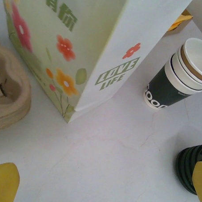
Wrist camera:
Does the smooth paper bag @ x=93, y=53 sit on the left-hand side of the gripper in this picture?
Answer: yes
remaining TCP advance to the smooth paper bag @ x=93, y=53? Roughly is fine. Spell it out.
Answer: ten centimetres
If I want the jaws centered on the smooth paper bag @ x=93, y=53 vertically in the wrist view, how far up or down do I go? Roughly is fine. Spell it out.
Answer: up: five centimetres
